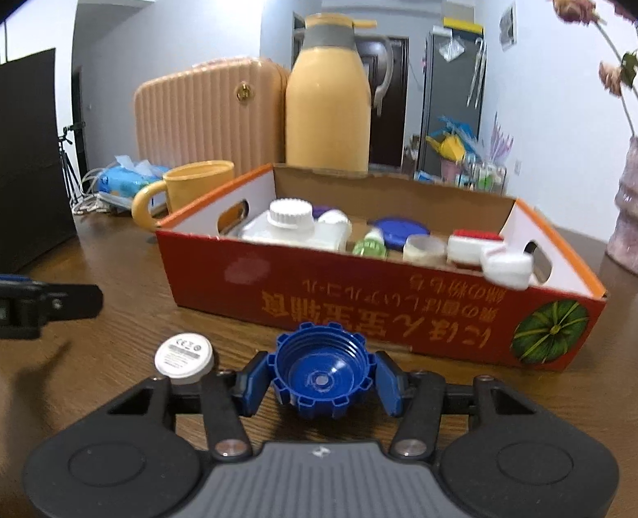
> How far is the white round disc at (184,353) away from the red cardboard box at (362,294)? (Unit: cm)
11.8 cm
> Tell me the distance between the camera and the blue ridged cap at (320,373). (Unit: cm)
13.6 cm
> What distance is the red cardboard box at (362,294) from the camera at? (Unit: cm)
17.6 cm
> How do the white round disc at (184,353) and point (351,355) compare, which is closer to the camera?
Point (351,355)
